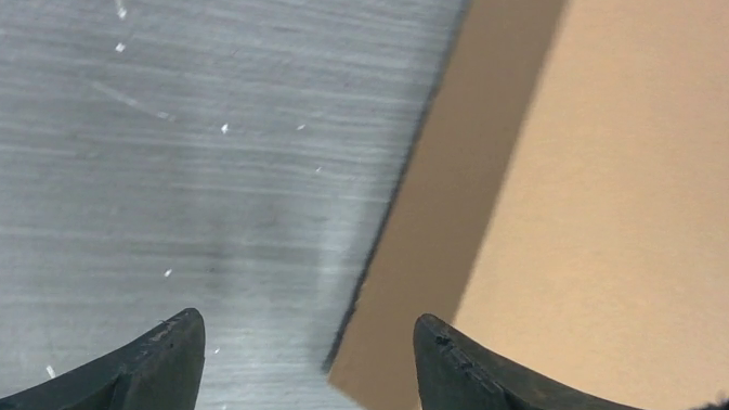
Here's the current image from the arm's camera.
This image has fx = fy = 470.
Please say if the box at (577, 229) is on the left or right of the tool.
Right for the box at (577, 229).
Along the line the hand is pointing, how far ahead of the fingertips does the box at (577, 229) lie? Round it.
Estimated 2 in.
